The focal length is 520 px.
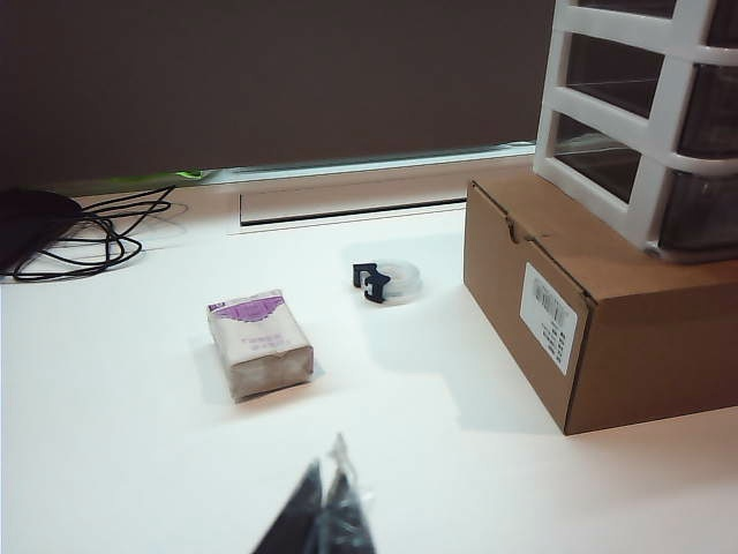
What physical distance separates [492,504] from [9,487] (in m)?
0.250

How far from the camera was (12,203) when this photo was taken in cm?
57.6

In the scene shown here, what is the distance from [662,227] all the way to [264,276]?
309 mm

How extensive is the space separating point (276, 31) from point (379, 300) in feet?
1.190

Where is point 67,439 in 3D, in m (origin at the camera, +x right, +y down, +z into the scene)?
(-0.179, 0.092, 0.302)

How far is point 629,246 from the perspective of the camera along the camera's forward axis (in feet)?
0.968

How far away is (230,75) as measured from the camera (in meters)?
0.607

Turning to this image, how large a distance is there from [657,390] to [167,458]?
0.893ft

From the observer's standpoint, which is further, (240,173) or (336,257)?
(240,173)

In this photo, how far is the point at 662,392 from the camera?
0.293 m

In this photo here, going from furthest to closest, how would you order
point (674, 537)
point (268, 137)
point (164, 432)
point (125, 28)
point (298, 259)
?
1. point (268, 137)
2. point (125, 28)
3. point (298, 259)
4. point (164, 432)
5. point (674, 537)

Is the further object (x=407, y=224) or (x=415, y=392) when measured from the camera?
(x=407, y=224)

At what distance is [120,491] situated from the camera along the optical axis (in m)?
0.271

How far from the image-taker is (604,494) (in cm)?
26.3

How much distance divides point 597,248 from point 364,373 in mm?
162

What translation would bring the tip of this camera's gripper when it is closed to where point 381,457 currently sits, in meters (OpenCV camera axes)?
(0.011, 0.060, 0.191)

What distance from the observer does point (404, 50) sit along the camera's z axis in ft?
2.046

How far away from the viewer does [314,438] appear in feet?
0.978

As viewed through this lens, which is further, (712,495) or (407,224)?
(407,224)

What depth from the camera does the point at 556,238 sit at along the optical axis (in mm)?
305

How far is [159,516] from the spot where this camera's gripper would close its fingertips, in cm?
20.6

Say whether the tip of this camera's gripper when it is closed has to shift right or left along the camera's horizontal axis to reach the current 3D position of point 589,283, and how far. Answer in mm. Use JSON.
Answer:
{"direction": "right", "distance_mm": 115}

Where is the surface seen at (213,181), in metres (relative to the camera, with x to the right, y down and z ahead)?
(-0.209, -0.122, 0.664)

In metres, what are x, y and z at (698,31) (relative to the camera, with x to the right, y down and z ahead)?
(0.142, -0.110, 0.233)

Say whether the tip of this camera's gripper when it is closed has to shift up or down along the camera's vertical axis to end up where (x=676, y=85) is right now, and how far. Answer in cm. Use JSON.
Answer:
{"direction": "up", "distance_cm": 13.0}

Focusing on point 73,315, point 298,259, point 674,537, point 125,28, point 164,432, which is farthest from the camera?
point 125,28

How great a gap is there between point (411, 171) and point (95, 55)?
1.258 ft
